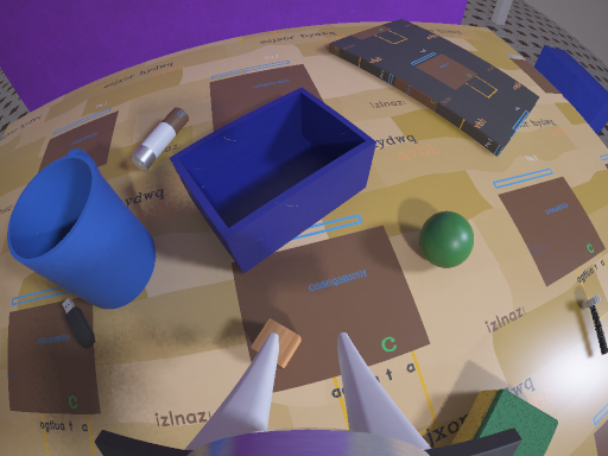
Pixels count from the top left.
Q: Along the viewing direction, how far away is the battery at pixel 159,139? A rough figure will do. Tell me briefly.
A: Around 10 in.
Q: What's the distance to point 526,135 from the camera position? A rough figure will do. Tell me briefly.
A: 11 in or so.
Q: How far back from the bin at pixel 272,166 is the book at pixel 442,80 along the optical axis? A rough figure will do. Tell me briefly.
A: 2 in.
Q: Using depth, how far is the block at pixel 285,341 from the plug at pixel 78,324? A rough figure will do. Tell me briefly.
A: It comes to 6 in.
Q: Any idea how far point 204,385 is from the battery at pixel 159,139? A rough figure will do. Tell me briefly.
A: The distance is about 8 in.
Q: From where this photo was taken, how far away is the plug at pixel 78,324? A rough figure will do. Tell me briefly.
A: Depth: 7 in.
Q: Give me the range from the camera to the ball at pixel 447,239. A rough figure will do. Tell me briefly.
A: Maybe 7 in.
